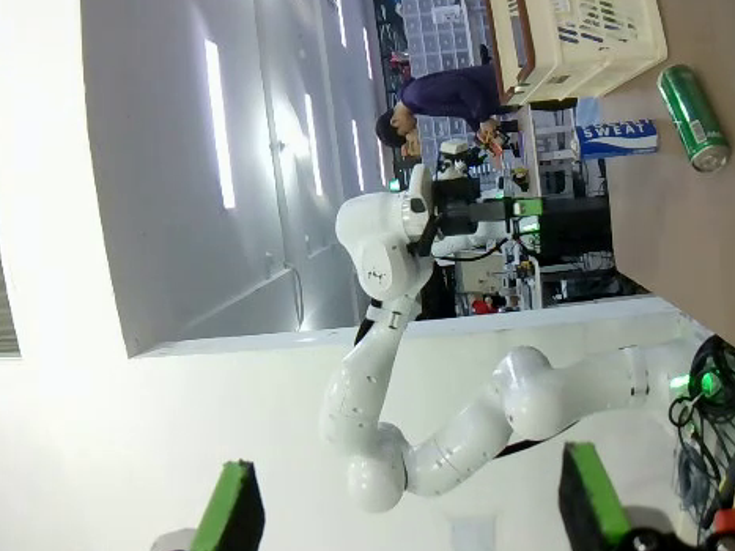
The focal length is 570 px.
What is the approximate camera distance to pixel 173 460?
175.4 centimetres

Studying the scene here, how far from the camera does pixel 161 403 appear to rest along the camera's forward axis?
176.6 cm

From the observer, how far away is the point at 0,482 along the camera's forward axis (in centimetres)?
198.9

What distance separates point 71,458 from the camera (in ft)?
6.170

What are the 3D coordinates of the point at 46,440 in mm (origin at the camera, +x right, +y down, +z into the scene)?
(-1238, 633, 1913)

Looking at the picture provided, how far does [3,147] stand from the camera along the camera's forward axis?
2112 mm

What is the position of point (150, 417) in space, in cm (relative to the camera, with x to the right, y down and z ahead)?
(-72.2, 47.3, 177.7)

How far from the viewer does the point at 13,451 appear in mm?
1964

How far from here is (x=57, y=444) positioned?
189.8 centimetres

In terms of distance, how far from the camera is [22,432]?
1947 millimetres

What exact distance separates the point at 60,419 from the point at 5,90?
1.476 meters

